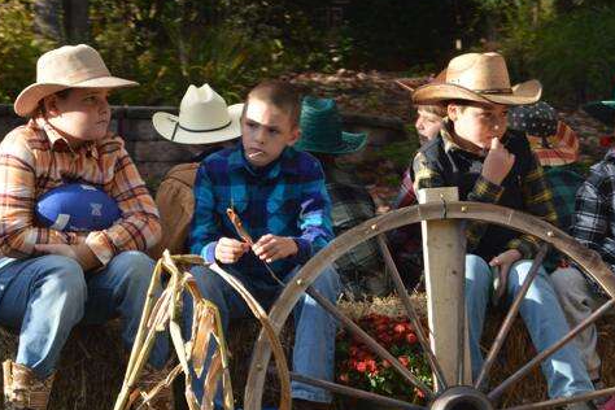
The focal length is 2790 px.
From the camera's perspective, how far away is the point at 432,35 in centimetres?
2690

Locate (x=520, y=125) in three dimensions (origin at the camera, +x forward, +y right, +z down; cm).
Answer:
(1370, 105, -39)

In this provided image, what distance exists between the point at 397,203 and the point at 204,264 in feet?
8.46

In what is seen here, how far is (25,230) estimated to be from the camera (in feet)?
32.3

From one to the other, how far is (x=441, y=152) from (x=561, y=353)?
1328 millimetres

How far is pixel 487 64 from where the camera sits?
10.9 m

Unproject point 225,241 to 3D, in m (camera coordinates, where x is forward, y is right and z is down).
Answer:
(9.74, -0.29, 0.13)

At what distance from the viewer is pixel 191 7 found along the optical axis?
23.9 m

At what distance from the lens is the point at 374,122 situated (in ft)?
64.6

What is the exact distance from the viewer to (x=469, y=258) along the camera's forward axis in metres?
9.91

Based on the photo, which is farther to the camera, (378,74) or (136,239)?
(378,74)

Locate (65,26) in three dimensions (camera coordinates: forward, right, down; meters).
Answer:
(19.96, -1.74, -1.28)

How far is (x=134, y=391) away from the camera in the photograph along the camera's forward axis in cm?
904

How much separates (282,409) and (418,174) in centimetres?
196

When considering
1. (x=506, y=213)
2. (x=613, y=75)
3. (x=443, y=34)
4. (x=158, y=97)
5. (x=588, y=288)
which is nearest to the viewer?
(x=506, y=213)

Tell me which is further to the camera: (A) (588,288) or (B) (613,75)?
(B) (613,75)

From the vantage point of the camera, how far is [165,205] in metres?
11.4

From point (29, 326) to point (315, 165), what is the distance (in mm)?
1835

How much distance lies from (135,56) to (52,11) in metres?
0.71

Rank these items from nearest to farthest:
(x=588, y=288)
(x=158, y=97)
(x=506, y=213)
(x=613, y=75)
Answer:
1. (x=506, y=213)
2. (x=588, y=288)
3. (x=158, y=97)
4. (x=613, y=75)

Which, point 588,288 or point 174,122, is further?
point 174,122

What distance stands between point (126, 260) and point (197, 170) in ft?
4.14

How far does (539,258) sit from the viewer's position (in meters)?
8.91
